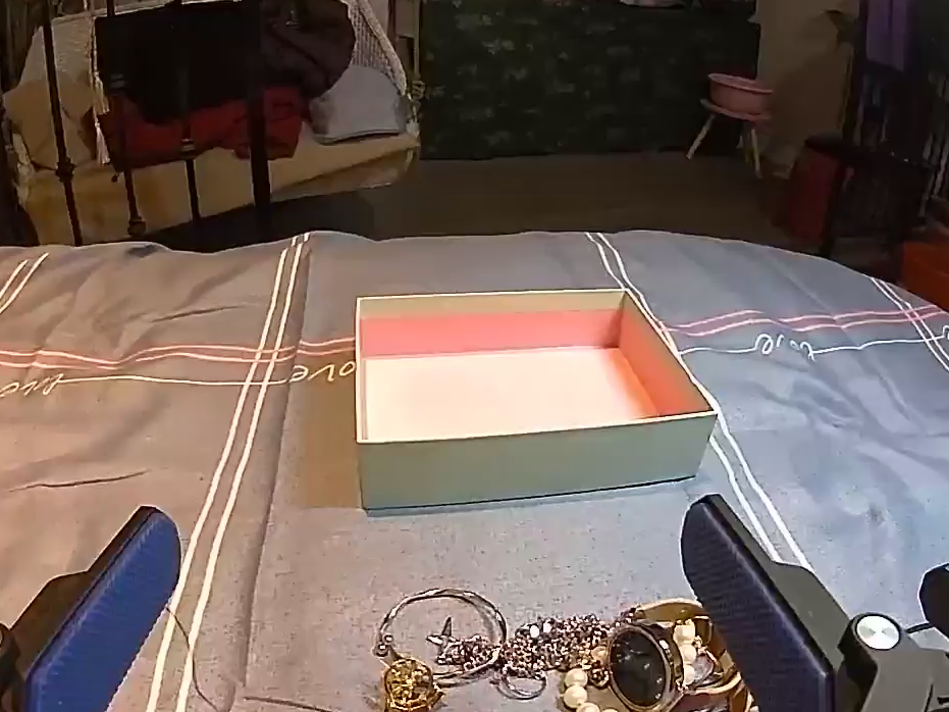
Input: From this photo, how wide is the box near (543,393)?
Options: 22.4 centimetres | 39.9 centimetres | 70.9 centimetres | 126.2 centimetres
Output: 22.4 centimetres
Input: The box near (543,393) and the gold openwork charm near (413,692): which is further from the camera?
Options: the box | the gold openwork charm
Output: the box
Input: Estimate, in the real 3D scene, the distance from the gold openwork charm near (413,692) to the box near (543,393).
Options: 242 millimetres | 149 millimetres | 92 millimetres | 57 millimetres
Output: 242 millimetres
